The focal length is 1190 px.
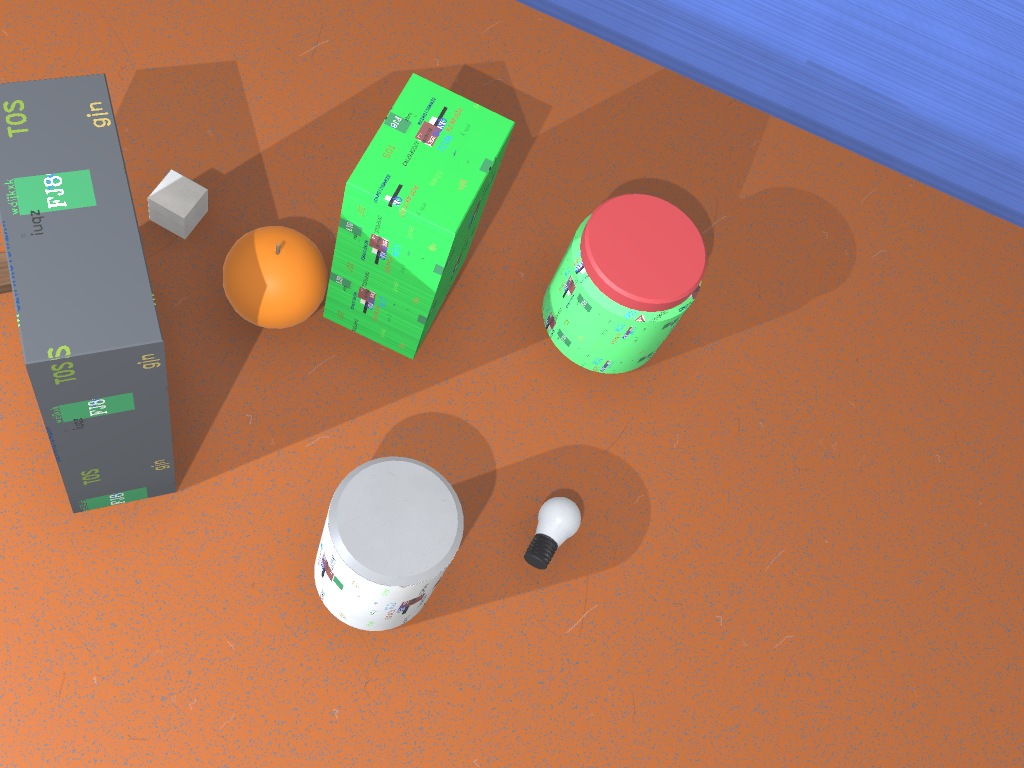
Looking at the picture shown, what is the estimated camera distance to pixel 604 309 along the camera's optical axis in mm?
761

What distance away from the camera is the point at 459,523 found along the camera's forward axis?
650mm

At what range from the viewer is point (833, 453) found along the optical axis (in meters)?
0.851

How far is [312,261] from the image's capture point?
2.491 feet

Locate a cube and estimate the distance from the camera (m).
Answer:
[178,204], 0.786 m

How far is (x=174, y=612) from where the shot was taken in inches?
27.67

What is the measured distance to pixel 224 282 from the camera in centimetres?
76.1

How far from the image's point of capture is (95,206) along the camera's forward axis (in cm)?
57.0

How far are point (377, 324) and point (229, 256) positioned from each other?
104 mm

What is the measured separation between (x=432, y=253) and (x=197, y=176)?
23.4 cm

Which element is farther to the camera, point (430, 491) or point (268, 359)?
point (268, 359)

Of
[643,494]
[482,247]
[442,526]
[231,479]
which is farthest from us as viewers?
[482,247]

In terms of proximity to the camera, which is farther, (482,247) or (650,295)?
(482,247)

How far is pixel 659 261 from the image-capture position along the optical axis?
2.493ft

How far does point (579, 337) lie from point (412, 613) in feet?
0.718

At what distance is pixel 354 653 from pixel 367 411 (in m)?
0.160

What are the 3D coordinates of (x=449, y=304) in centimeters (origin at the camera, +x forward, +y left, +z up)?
(83.2, 4.4, 5.6)

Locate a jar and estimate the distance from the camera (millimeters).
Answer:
(624, 283), 747 millimeters

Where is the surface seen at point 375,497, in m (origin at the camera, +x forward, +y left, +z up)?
(0.645, 0.074, -0.062)
